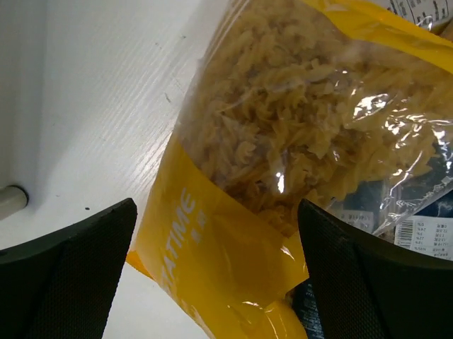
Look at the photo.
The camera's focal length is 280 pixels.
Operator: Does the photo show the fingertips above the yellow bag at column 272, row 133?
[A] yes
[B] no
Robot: B
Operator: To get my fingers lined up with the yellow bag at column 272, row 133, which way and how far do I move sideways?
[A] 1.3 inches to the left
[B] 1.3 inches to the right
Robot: B
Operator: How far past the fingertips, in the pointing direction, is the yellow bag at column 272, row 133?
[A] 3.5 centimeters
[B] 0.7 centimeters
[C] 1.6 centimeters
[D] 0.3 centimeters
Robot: A
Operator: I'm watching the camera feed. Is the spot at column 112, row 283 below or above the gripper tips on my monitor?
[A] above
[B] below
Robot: B
